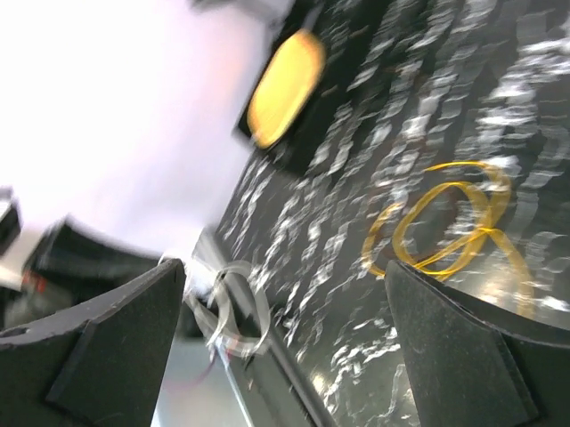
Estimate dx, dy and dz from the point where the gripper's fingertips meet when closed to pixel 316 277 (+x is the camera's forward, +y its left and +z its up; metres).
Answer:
(0.409, -0.047, -0.076)

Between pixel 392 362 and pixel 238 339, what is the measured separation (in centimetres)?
35.5

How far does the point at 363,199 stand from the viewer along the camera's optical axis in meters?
0.514

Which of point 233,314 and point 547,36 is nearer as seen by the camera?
point 547,36

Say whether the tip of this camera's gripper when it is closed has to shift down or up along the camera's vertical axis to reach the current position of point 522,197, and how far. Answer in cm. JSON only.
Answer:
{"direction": "up", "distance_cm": 3.9}

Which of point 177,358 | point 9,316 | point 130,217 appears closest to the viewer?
point 9,316

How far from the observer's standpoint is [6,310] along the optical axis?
0.342m

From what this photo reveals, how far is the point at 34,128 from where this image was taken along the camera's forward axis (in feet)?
2.187

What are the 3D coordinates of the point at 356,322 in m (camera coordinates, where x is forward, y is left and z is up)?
(0.477, -0.093, -0.144)

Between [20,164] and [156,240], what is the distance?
0.331 meters

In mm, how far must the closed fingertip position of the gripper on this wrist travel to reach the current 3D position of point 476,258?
301

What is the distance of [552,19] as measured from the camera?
362 millimetres

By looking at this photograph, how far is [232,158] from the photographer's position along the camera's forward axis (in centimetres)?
86.6

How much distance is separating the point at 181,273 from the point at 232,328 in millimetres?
586

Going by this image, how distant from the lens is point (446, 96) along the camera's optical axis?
1.450 feet

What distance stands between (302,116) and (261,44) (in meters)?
0.247

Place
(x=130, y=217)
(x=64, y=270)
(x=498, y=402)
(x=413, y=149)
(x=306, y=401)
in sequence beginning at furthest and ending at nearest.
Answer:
(x=130, y=217), (x=306, y=401), (x=413, y=149), (x=64, y=270), (x=498, y=402)

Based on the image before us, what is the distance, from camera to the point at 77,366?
7.3 centimetres

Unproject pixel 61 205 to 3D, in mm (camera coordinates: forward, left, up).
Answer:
(757, 497, 27)

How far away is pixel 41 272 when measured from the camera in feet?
0.966

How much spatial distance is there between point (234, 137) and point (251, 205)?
0.620ft

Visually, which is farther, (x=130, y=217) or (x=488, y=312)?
(x=130, y=217)

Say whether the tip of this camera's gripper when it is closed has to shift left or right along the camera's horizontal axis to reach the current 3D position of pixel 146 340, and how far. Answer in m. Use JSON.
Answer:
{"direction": "left", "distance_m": 0.042}

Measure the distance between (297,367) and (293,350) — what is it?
0.091 feet

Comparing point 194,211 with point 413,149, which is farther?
point 194,211

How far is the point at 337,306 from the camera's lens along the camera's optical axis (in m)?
0.511

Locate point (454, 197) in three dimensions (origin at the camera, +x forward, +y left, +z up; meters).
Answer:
(0.404, -0.193, 0.023)
